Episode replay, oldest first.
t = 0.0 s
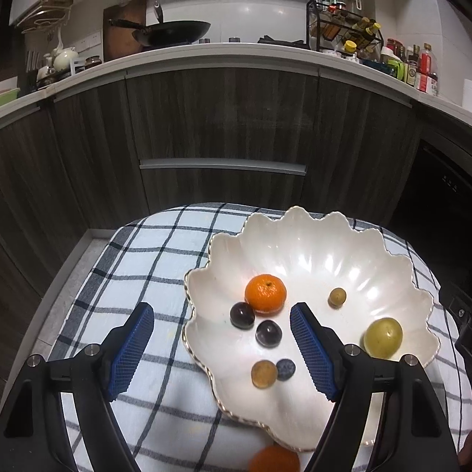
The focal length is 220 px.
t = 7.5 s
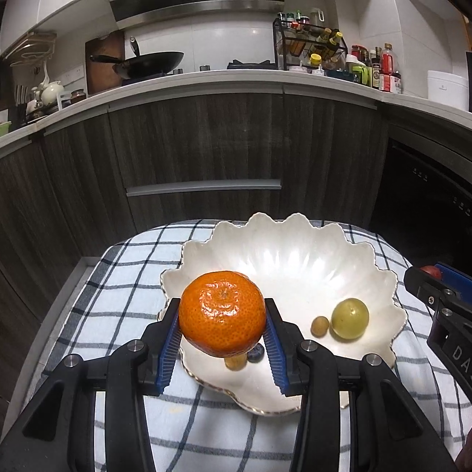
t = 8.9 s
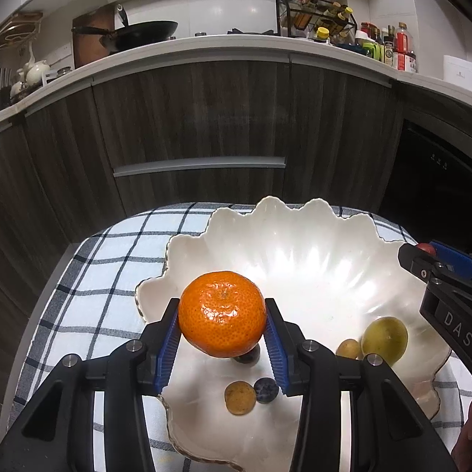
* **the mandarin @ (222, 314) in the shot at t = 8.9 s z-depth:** 4 inches
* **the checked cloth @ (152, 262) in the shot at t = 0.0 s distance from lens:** 12 inches
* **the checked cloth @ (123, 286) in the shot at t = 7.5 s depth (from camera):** 13 inches
